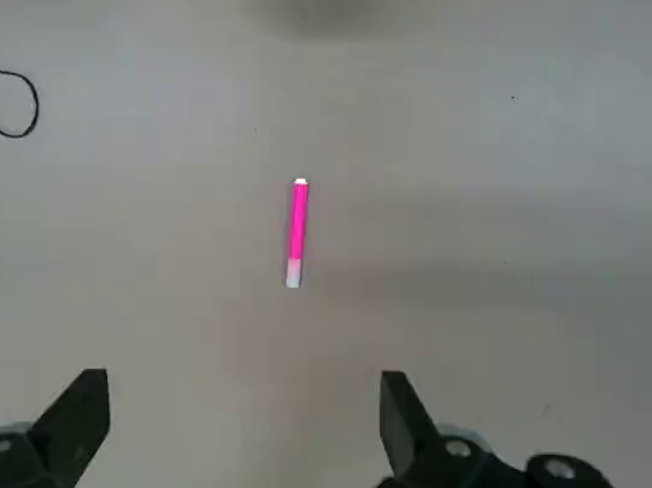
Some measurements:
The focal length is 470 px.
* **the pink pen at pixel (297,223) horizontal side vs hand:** Right
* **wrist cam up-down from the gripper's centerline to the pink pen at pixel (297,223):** 0.3 cm up
